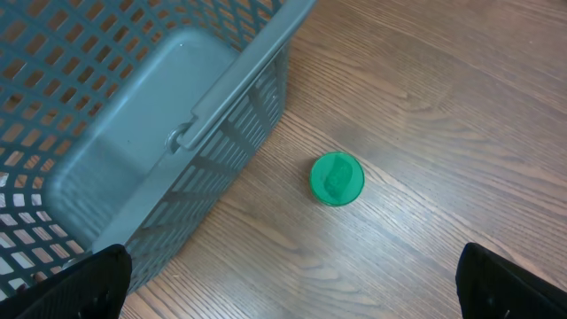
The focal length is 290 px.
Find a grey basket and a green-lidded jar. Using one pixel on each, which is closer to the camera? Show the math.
Grey basket: pixel (134, 133), depth ≈ 43.3 cm
Green-lidded jar: pixel (337, 180), depth ≈ 34.8 cm
Depths: 34.8 < 43.3
Closer: green-lidded jar
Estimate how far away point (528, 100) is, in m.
0.422
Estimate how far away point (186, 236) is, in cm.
37.6
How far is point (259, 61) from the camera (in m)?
0.199
